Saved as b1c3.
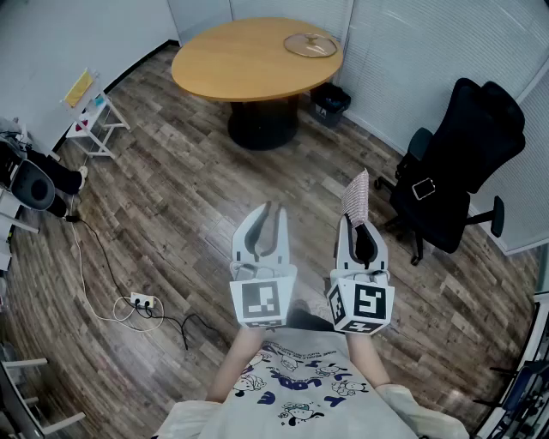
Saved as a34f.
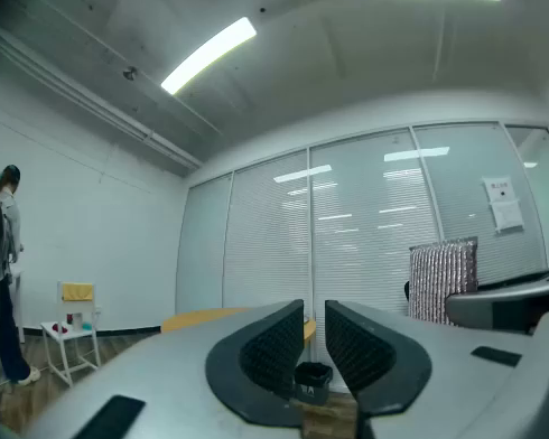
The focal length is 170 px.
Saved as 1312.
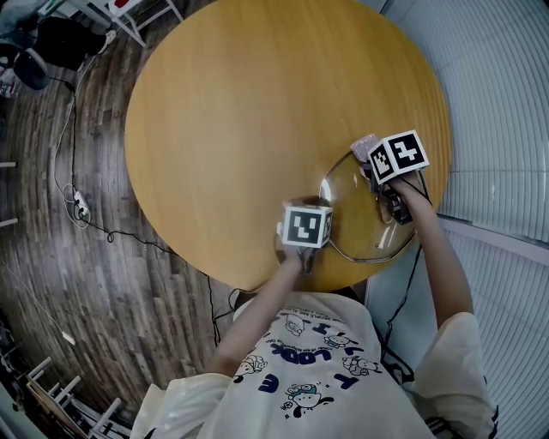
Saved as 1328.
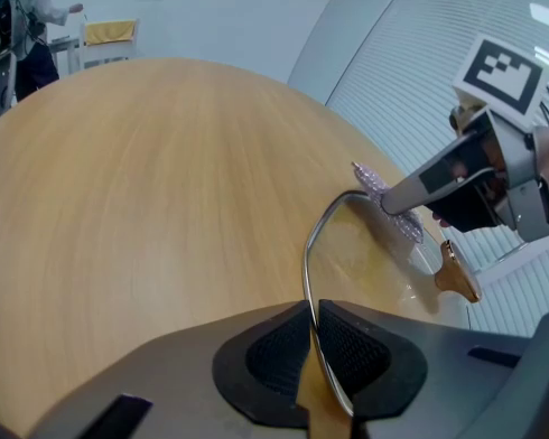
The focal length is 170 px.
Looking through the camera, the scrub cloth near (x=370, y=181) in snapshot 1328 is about 16 centimeters away.
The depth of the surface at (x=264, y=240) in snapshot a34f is 162 centimeters.
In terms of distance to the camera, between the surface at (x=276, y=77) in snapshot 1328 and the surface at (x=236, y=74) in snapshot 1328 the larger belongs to the surface at (x=276, y=77) in snapshot 1328.
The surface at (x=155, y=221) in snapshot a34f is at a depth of 226 centimeters.
